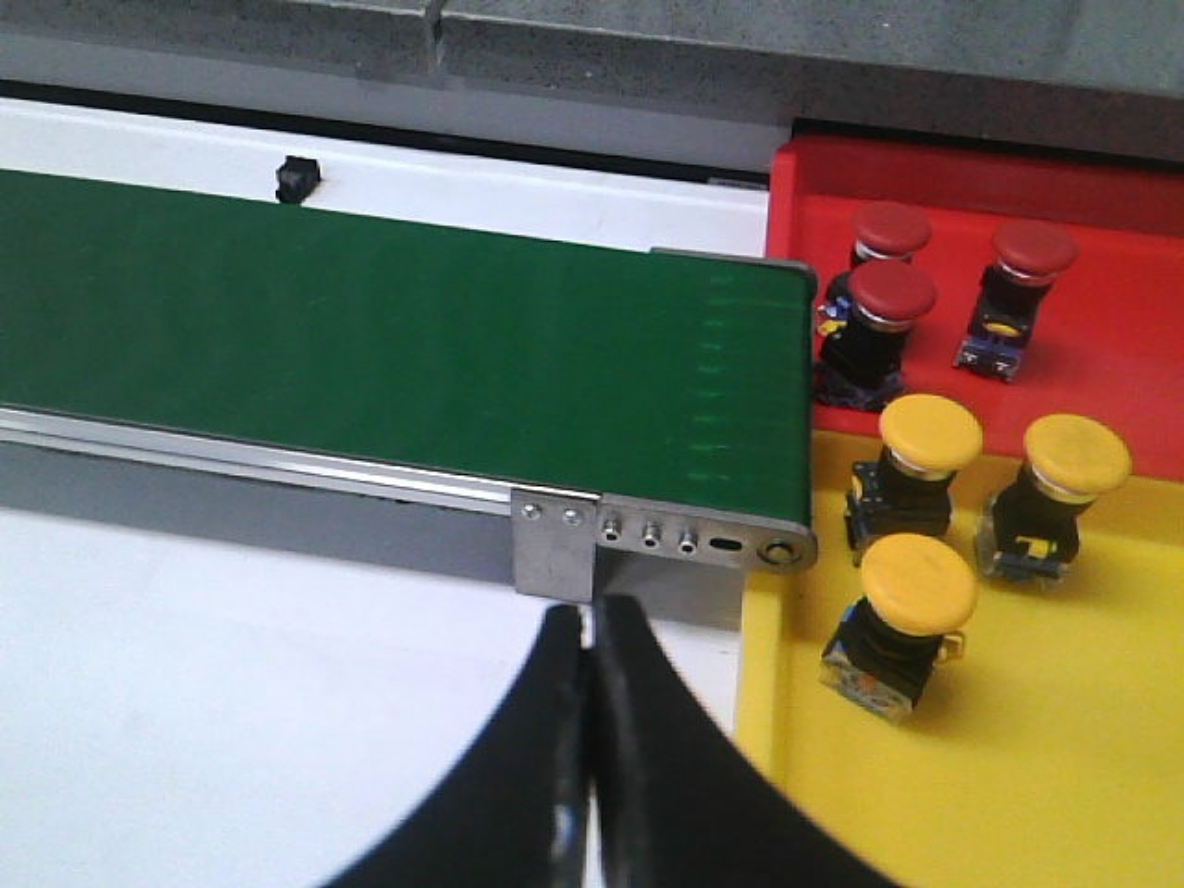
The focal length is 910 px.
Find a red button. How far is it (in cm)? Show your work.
Position in the image: (890, 287)
Opposite edges: (850, 291), (935, 291)
Size in pixels = 935 - 850 = 85 px
Physical size ≈ 3.7 cm
Distance from the camera = focal length · physical size / size in pixels = 910 · 3.7 / 85 = 39.6 cm
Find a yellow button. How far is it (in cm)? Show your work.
Position in the image: (918, 583)
Opposite edges: (863, 584), (975, 584)
Size in pixels = 975 - 863 = 112 px
Physical size ≈ 3.7 cm
Distance from the camera = focal length · physical size / size in pixels = 910 · 3.7 / 112 = 30.1 cm
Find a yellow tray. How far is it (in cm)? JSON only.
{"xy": [1033, 768], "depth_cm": 33.7}
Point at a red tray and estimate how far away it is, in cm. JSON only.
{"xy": [1103, 359], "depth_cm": 48.8}
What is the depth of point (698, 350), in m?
0.389
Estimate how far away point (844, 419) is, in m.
0.415
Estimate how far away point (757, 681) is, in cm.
33.1
